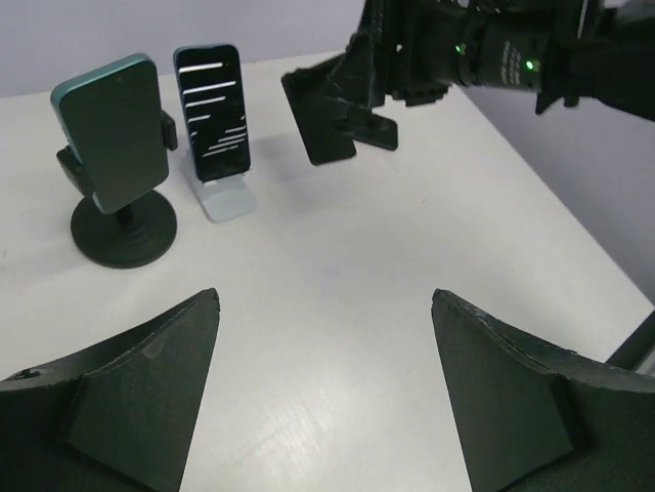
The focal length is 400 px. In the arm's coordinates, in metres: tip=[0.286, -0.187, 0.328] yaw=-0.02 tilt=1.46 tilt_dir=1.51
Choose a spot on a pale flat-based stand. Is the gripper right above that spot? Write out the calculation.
Pale flat-based stand: pixel (226, 199)
Spot straight below the gripper: (235, 428)
Error right in the picture ≈ -0.046 m
Error up in the picture ≈ 0.274 m
Picture right, in the arm's axes = (cos(yaw), sin(yaw)) = (cos(-0.02), sin(-0.02)) = (1.000, -0.020)
Picture up, in the arm's axes = (-sin(yaw), cos(yaw)) = (0.020, 1.000)
Move = error right × picture right + error up × picture up = -0.046 × (1.000, -0.020) + 0.274 × (0.020, 1.000) = (-0.041, 0.275) m
Target = tip + move = (0.286, -0.187) + (-0.041, 0.275) = (0.245, 0.088) m
Distance to move = √((-0.041)² + 0.275²) = 0.278 m
Lined up (within 0.02 m)? 0.278 ≥ 0.02, so no
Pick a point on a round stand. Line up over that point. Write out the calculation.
Round stand: pixel (128, 238)
Spot straight below the gripper: (235, 428)
Error right in the picture ≈ -0.145 m
Error up in the picture ≈ 0.188 m
Picture right, in the arm's axes = (cos(yaw), sin(yaw)) = (cos(-0.02), sin(-0.02)) = (1.000, -0.020)
Picture up, in the arm's axes = (-sin(yaw), cos(yaw)) = (0.020, 1.000)
Move = error right × picture right + error up × picture up = -0.145 × (1.000, -0.020) + 0.188 × (0.020, 1.000) = (-0.141, 0.191) m
Target = tip + move = (0.286, -0.187) + (-0.141, 0.191) = (0.145, 0.004) m
Distance to move = √((-0.141)² + 0.191²) = 0.237 m
Already lined up (within 0.02 m)? 0.237 ≥ 0.02, so no
